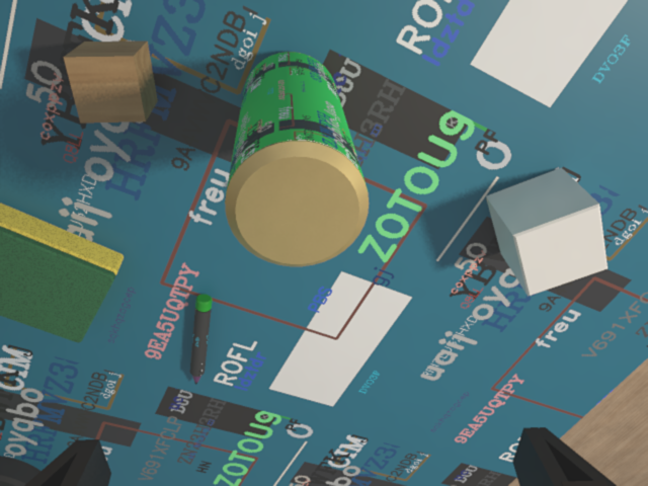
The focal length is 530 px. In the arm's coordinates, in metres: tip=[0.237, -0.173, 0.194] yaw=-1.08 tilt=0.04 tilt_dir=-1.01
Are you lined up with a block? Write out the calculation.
Block: at (111, 81)
Where the gripper would land: (298, 215)
Gap right in the picture ~ -0.088 m
Gap up in the picture ~ 0.021 m
Picture right, in the arm's axes = (cos(yaw), sin(yaw)) = (cos(-1.08), sin(-1.08)) = (0.471, -0.882)
Picture up, in the arm's axes = (-sin(yaw), cos(yaw)) = (0.882, 0.471)
Move = gap right * picture right + gap up * picture up = -0.088 * (0.471, -0.882) + 0.021 * (0.882, 0.471) = (-0.023, 0.088) m
New position = tip + move = (0.237, -0.173) + (-0.023, 0.088) = (0.214, -0.085) m
Distance to move = sqrt((-0.023)**2 + 0.088**2) = 0.091 m
Lined up (within 0.02 m)? 0.091 >= 0.02, so no
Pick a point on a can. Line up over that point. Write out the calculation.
Can: at (294, 166)
Where the gripper would land: (298, 215)
Gap right in the picture ~ -0.001 m
Gap up in the picture ~ 0.019 m
Picture right, in the arm's axes = (cos(yaw), sin(yaw)) = (cos(-1.08), sin(-1.08)) = (0.471, -0.882)
Picture up, in the arm's axes = (-sin(yaw), cos(yaw)) = (0.882, 0.471)
Move = gap right * picture right + gap up * picture up = -0.001 * (0.471, -0.882) + 0.019 * (0.882, 0.471) = (0.016, 0.010) m
New position = tip + move = (0.237, -0.173) + (0.016, 0.010) = (0.253, -0.163) m
Distance to move = sqrt(0.016**2 + 0.010**2) = 0.019 m
Already lined up (within 0.02 m)? 0.019 < 0.02, so yes
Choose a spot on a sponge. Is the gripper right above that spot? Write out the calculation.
Sponge: at (52, 275)
Where the gripper would land: (298, 215)
Gap right in the picture ~ -0.152 m
Gap up in the picture ~ -0.099 m
Picture right, in the arm's axes = (cos(yaw), sin(yaw)) = (cos(-1.08), sin(-1.08)) = (0.471, -0.882)
Picture up, in the arm's axes = (-sin(yaw), cos(yaw)) = (0.882, 0.471)
Move = gap right * picture right + gap up * picture up = -0.152 * (0.471, -0.882) + (-0.099) * (0.882, 0.471) = (-0.159, 0.087) m
New position = tip + move = (0.237, -0.173) + (-0.159, 0.087) = (0.078, -0.086) m
Distance to move = sqrt((-0.159)**2 + 0.087**2) = 0.181 m
Lined up (within 0.02 m)? 0.181 >= 0.02, so no
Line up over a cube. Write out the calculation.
Cube: at (548, 231)
Where the gripper would land: (298, 215)
Gap right in the picture ~ 0.146 m
Gap up in the picture ~ -0.066 m
Picture right, in the arm's axes = (cos(yaw), sin(yaw)) = (cos(-1.08), sin(-1.08)) = (0.471, -0.882)
Picture up, in the arm's axes = (-sin(yaw), cos(yaw)) = (0.882, 0.471)
Move = gap right * picture right + gap up * picture up = 0.146 * (0.471, -0.882) + (-0.066) * (0.882, 0.471) = (0.011, -0.160) m
New position = tip + move = (0.237, -0.173) + (0.011, -0.160) = (0.248, -0.333) m
Distance to move = sqrt(0.011**2 + (-0.160)**2) = 0.160 m
Already lined up (within 0.02 m)? 0.160 >= 0.02, so no
